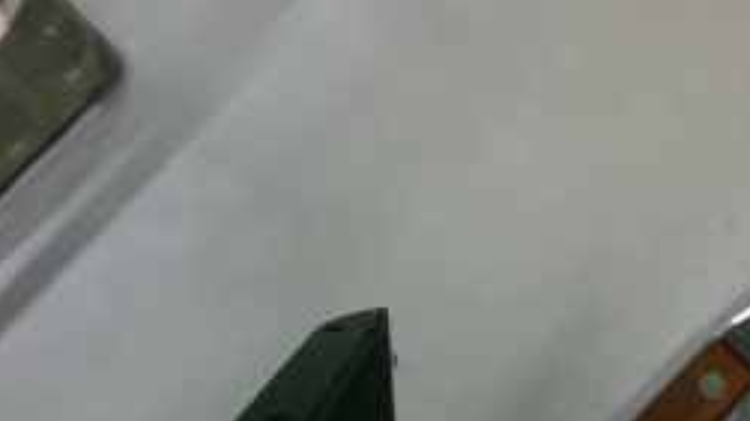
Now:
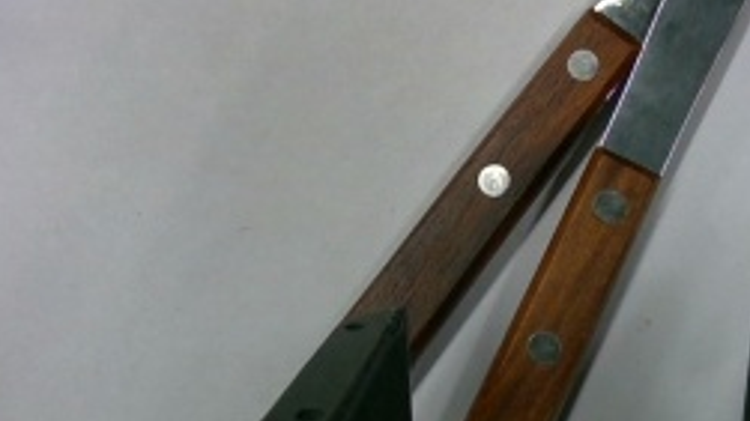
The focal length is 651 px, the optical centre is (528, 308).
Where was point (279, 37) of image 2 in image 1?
[454, 313]
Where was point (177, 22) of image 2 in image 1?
[370, 288]
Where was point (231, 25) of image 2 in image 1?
[415, 297]
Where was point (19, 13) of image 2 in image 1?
[239, 262]
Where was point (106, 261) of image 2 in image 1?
out of view
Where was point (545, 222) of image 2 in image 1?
out of view
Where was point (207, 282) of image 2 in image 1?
out of view
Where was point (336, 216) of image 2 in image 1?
out of view
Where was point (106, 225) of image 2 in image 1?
out of view
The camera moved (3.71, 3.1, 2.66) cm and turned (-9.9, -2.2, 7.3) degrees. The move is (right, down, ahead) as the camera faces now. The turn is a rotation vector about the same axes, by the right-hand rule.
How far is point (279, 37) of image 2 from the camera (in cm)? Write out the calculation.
In image 1: (454, 313)
Lens distortion: small
Without the rotation = (454, 313) rotated by (9.9, 2.2, -7.3) degrees = (472, 208)
Parallax in x = 472 − 279 = 193 px
Pixels from centre = 472 − 528 = -56 px
Depth = (focal length × move right − pixels from centre × move ahead) ÷ parallax = (651 × 3.71 − (-56) × 2.66) ÷ 193 = (2415.21 − (-148.96)) ÷ 193 = 2564.17 ÷ 193 = 13.3 cm
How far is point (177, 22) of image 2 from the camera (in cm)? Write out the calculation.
In image 1: (370, 288)
Lens distortion: small
Without the rotation = (370, 288) rotated by (9.9, 2.2, -7.3) degrees = (385, 194)
Parallax in x = 385 − 177 = 208 px
Pixels from centre = 385 − 528 = -143 px
Depth = (focal length × move right − pixels from centre × move ahead) ÷ parallax = (651 × 3.71 − (-143) × 2.66) ÷ 208 = (2415.21 − (-380.38)) ÷ 208 = 2795.59 ÷ 208 = 13.4 cm
